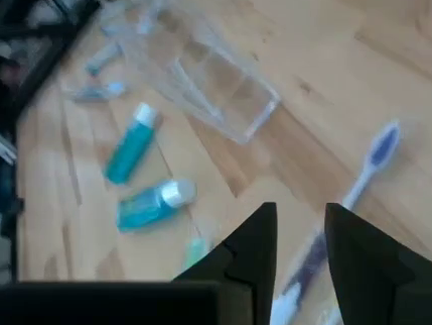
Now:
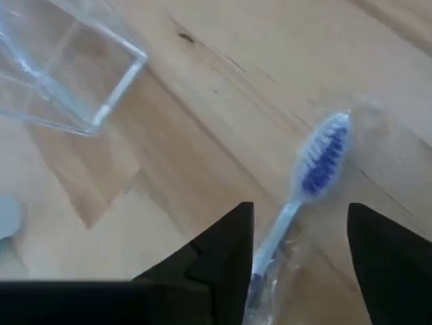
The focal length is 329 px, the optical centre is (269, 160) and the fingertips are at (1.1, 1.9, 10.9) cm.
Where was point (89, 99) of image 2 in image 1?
[242, 122]
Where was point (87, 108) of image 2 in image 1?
[241, 127]
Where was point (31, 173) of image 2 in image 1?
[201, 165]
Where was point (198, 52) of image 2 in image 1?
[312, 96]
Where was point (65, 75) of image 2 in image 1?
[229, 110]
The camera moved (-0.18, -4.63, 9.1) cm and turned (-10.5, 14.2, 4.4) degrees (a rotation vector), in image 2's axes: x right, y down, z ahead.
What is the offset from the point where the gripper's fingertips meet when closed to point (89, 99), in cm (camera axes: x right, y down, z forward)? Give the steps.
Match in image 1: (242, 122)
Lens distortion: small
Corrected for the turn = (242, 122) rotated by (10.5, -14.2, -4.4) degrees = (148, 60)
Parallax in x = 148 − 89 = 59 px
Pixels from centre = 148 − 269 = -121 px
Depth = (focal length × move right − pixels from centre × move ahead) ÷ parallax = (329 × (-0.18) − (-121) × 9.1) ÷ 59 = (-59.22 − (-1101.1)) ÷ 59 = 1041.88 ÷ 59 = 17.7 cm
Right of the camera ≈ -9.9 cm
Down from the camera ≈ -3.3 cm
From the fingertips = (right, down, depth) − fingertips = (-9.9, -3.3, 17.7) − (1.1, 1.9, 10.9) = (-11.0, -5.2, 6.8) cm
Is that point where the fingertips would close? no
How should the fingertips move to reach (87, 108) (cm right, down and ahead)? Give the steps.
Match in image 1: (241, 127)
Lens distortion: small
Corrected for the turn = (241, 127) rotated by (10.5, -14.2, -4.4) degrees = (147, 66)
Parallax in x = 147 − 87 = 60 px
Pixels from centre = 147 − 269 = -122 px
Depth = (focal length × move right − pixels from centre × move ahead) ÷ parallax = (329 × (-0.18) − (-122) × 9.1) ÷ 60 = (-59.22 − (-1110.2)) ÷ 60 = 1050.98 ÷ 60 = 17.5 cm
Right of the camera = (x − centre x) × depth ÷ focal length = (87 − 269) × 17.5 ÷ 329 = -9.7 cm
Down from the camera = (y − centre y) × depth ÷ focal length = (108 − 160) × 17.5 ÷ 329 = -2.8 cm
From the fingertips = (right, down, depth) − fingertips = (-9.7, -2.8, 17.5) − (1.1, 1.9, 10.9) = (-10.8, -4.7, 6.6) cm
Is that point where the fingertips would close? no
